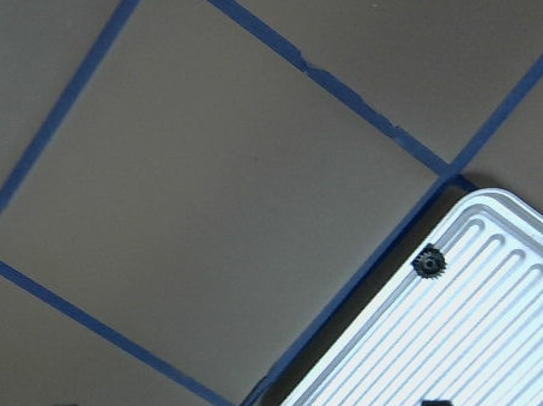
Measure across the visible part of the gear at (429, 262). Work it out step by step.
True size ≈ 2.1 cm
Edge pixels: (418, 274), (440, 252)
Size in the image = √((440 − 418)² + (274 − 252)²) = 31 px
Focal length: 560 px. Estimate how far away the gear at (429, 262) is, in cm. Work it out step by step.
Depth = focal length × true size ÷ size in the image = 560 × 2.1 ÷ 31 = 37.9 cm
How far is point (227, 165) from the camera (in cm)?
38.1
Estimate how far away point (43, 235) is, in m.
0.40
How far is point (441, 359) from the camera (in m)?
0.42
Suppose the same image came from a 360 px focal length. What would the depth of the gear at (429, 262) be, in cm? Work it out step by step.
Depth = focal length × true size ÷ size in the image = 360 × 2.1 ÷ 31 = 24.4 cm
